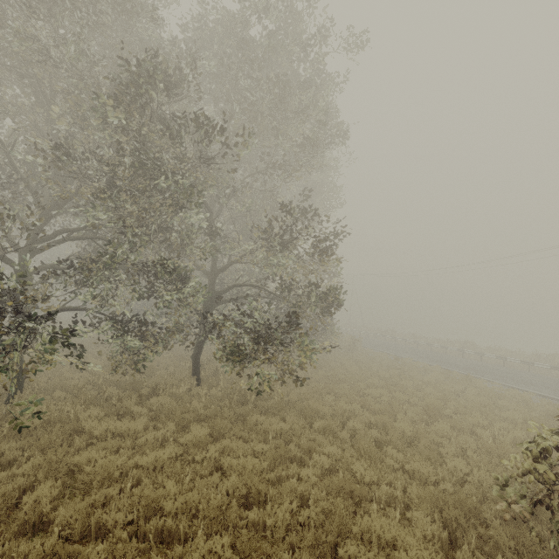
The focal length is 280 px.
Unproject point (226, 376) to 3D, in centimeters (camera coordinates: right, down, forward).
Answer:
(-250, 457, 1324)

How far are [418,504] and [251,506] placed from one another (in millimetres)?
3316

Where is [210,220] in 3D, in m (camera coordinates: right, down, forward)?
(-2.75, -2.36, 11.20)

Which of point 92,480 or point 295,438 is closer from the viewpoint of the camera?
point 92,480

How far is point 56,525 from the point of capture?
4512mm

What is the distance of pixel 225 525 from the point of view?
16.2 feet

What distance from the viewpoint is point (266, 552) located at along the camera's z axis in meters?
4.61

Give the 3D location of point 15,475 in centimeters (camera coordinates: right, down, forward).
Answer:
(-539, 400, 571)

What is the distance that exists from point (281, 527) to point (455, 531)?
3451mm

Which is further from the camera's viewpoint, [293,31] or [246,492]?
[293,31]

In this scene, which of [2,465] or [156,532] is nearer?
[156,532]

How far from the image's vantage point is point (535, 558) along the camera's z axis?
4477 mm

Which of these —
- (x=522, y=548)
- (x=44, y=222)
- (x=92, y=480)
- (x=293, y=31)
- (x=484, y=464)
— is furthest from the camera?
(x=293, y=31)

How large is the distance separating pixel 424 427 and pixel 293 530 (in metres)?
6.45

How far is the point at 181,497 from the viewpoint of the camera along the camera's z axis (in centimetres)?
499

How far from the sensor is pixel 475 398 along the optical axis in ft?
43.1

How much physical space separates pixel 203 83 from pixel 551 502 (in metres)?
17.5

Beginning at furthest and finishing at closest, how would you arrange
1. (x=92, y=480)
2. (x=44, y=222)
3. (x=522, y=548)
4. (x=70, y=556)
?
(x=44, y=222) > (x=92, y=480) > (x=522, y=548) > (x=70, y=556)

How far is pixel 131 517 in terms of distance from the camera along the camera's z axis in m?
4.68

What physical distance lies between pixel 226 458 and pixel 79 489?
3.00 meters

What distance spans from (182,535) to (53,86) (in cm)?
1180

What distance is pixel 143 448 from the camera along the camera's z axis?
21.9ft

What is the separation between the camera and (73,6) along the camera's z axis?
25.8 feet
